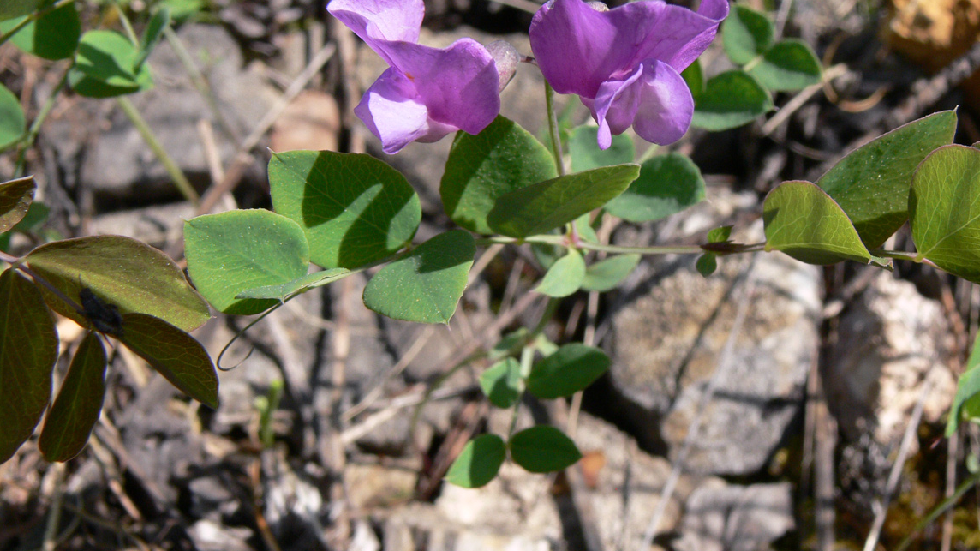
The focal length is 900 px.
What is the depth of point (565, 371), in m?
0.201
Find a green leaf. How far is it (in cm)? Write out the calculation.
Location: (117, 278)
Endpoints: (29, 254), (204, 302)
Span in pixels = √((204 - 29)² + (302 - 254)²) = 181 px
Actual span ≈ 2.9 cm
Distance from the camera = focal length × actual span / span in pixels = 900 × 2.9 / 181 = 14.4 cm
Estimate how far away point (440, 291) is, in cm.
14.3
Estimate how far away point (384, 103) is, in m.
0.141
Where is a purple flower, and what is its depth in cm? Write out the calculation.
Location: (626, 57)
Endpoints: (530, 43), (686, 67)
Span in pixels = √((686 - 530)² + (67 - 43)²) = 158 px
Actual span ≈ 2.4 cm
Distance from the camera = focal length × actual span / span in pixels = 900 × 2.4 / 158 = 13.7 cm
